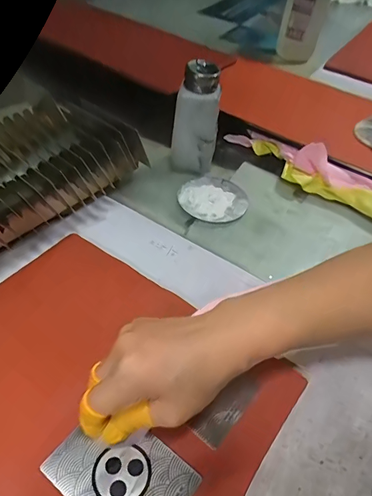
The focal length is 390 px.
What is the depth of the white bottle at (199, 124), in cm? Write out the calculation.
Edges: (202, 59), (189, 172)
Actual span ≈ 13.9 cm
Span in pixels = √((202 - 189)² + (172 - 59)²) = 114 px
Distance from the camera = focal length · actual span / span in pixels = 390 · 13.9 / 114 = 47.6 cm
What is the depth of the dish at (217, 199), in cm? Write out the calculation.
Edges: (177, 192), (247, 207)
Actual span ≈ 8.7 cm
Span in pixels = √((247 - 177)² + (207 - 192)²) = 72 px
Distance from the camera = focal length · actual span / span in pixels = 390 · 8.7 / 72 = 47.1 cm
